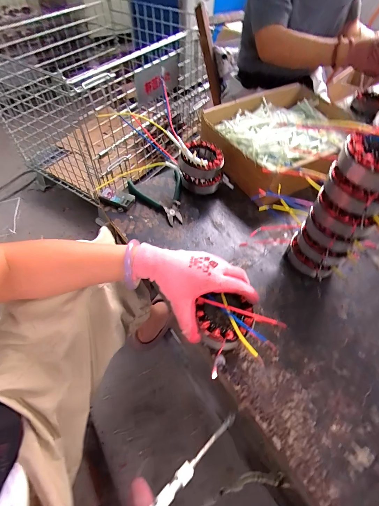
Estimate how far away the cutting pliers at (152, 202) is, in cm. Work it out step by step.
Opposite edges: (172, 168), (172, 226)
Real size parallel to the image plane ~ 12.0 cm
Apparent size = 226 - 168 = 58 px
Focal length ~ 260 px
Depth = focal length * real size / apparent size = 260 * 12.0 / 58 = 53.8 cm
